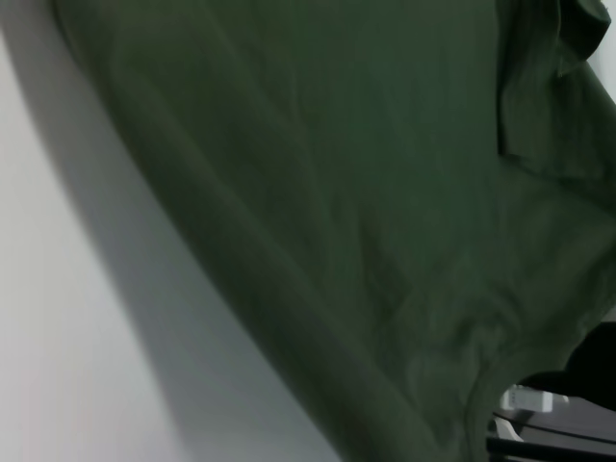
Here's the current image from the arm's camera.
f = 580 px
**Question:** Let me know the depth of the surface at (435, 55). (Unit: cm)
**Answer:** 32.8 centimetres

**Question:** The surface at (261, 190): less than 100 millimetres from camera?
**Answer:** no

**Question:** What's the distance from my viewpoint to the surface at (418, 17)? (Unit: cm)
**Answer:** 31.5 centimetres

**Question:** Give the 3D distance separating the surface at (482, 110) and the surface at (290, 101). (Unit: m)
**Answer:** 0.179 metres

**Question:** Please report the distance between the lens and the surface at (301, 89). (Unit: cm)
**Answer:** 24.5 centimetres

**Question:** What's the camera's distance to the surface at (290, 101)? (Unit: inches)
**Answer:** 9.4 inches

